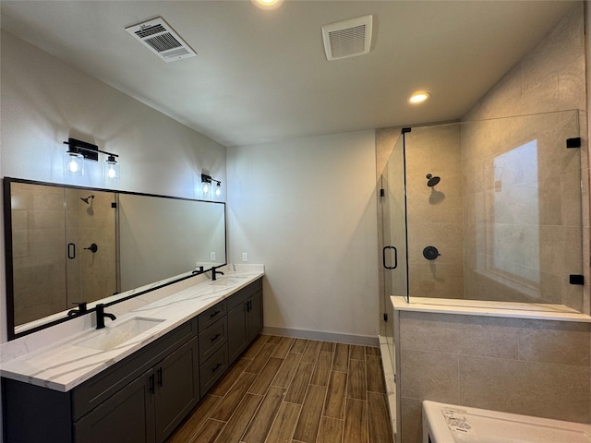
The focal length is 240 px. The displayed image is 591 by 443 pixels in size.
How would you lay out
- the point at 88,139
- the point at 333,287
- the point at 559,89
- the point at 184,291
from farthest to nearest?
the point at 333,287
the point at 184,291
the point at 88,139
the point at 559,89

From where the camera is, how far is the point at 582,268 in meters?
1.34

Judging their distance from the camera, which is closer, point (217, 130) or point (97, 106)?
point (97, 106)

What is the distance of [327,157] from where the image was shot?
311 cm

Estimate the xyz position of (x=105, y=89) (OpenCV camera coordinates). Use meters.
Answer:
(-1.48, -1.04, 1.85)

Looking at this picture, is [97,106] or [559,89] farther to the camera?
[97,106]

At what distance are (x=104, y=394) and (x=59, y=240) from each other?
0.98 m

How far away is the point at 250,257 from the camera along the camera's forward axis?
3412 millimetres

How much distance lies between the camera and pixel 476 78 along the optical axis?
191 cm

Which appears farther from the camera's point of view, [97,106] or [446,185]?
[446,185]

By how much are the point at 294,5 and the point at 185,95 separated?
1.28 metres

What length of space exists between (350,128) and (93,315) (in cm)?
306

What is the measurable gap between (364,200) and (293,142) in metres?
1.24

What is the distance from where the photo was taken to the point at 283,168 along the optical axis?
327 cm

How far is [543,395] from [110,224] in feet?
10.2

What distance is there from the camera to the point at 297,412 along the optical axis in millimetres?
1966

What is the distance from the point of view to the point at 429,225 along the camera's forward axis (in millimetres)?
2725

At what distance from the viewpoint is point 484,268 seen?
7.55 feet

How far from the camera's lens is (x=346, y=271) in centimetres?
306

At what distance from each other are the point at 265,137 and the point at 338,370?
291cm

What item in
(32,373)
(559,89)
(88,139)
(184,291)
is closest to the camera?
(32,373)

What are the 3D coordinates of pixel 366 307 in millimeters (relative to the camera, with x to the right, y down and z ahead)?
(894, 1093, 2990)

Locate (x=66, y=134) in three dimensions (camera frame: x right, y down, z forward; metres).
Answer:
(-1.54, -0.59, 1.59)
